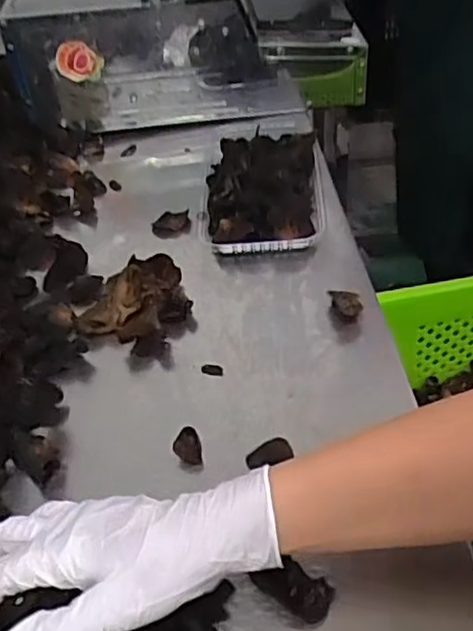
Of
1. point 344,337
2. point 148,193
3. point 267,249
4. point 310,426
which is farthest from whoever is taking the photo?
point 148,193

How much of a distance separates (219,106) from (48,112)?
0.218 metres

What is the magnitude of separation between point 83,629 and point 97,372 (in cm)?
26.5

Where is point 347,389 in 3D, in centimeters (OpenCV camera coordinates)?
(8.7, 5.7, 50.8)

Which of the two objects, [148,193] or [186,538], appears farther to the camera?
[148,193]

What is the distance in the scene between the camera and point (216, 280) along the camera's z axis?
631mm

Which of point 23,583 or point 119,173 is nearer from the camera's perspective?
point 23,583

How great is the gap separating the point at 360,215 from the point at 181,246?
1343 mm

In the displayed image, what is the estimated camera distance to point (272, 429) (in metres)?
0.493

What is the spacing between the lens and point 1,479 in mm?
496

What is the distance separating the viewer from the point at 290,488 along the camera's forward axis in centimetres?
36.5

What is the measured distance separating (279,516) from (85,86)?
631mm

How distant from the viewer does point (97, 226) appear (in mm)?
742

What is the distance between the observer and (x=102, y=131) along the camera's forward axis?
0.852 metres

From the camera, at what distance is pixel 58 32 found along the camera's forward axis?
749 mm

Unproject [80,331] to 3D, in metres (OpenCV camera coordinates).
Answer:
(-0.137, 0.014, 0.584)

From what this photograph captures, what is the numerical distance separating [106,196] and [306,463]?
19.34 inches

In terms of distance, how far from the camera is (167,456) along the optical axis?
1.655 feet

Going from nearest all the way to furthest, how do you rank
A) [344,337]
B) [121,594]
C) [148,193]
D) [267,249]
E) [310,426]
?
[121,594] < [310,426] < [344,337] < [267,249] < [148,193]

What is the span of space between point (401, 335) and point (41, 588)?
19.20 inches

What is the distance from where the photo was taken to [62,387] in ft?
1.843

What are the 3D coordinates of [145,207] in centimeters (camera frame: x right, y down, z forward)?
(-10.7, -12.8, 76.9)

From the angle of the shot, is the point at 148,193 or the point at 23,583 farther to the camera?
the point at 148,193
